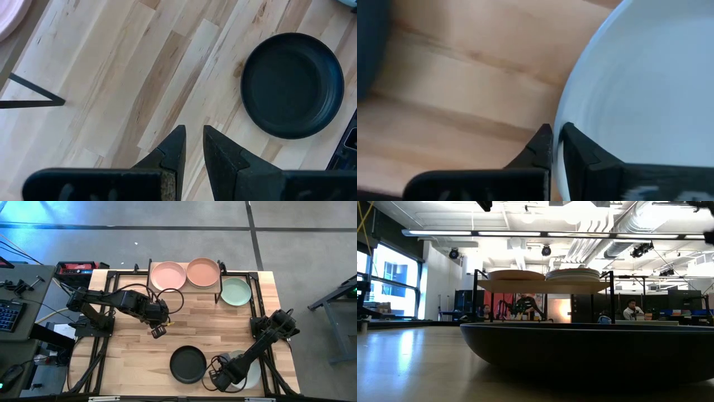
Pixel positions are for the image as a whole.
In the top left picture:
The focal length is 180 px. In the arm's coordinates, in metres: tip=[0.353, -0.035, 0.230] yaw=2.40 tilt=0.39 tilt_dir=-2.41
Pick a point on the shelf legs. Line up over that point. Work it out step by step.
Shelf legs: pixel (47, 94)
Spot straight below the gripper: (180, 117)
Gap right in the picture ≈ -0.253 m
Gap up in the picture ≈ 0.045 m
Picture right, in the arm's axes = (cos(yaw), sin(yaw)) = (cos(2.40), sin(2.40)) = (-0.737, 0.675)
Picture up, in the arm's axes = (-sin(yaw), cos(yaw)) = (-0.675, -0.737)
Move = gap right × picture right + gap up × picture up = -0.253 × (-0.737, 0.675) + 0.045 × (-0.675, -0.737) = (0.156, -0.204) m
Goal = tip + move = (0.353, -0.035) + (0.156, -0.204) = (0.509, -0.239) m
Distance to move = √(0.156² + (-0.204)²) = 0.257 m
Already lined up (within 0.02 m)? 0.257 ≥ 0.02, so no
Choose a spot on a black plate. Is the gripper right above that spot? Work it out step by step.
Black plate: pixel (292, 83)
Spot straight below the gripper: (180, 117)
Gap right in the picture ≈ 0.219 m
Gap up in the picture ≈ 0.064 m
Picture right, in the arm's axes = (cos(yaw), sin(yaw)) = (cos(2.40), sin(2.40)) = (-0.737, 0.675)
Picture up, in the arm's axes = (-sin(yaw), cos(yaw)) = (-0.675, -0.737)
Move = gap right × picture right + gap up × picture up = 0.219 × (-0.737, 0.675) + 0.064 × (-0.675, -0.737) = (-0.205, 0.101) m
Goal = tip + move = (0.353, -0.035) + (-0.205, 0.101) = (0.148, 0.066) m
Distance to move = √((-0.205)² + 0.101²) = 0.229 m
Lined up (within 0.02 m)? 0.229 ≥ 0.02, so no
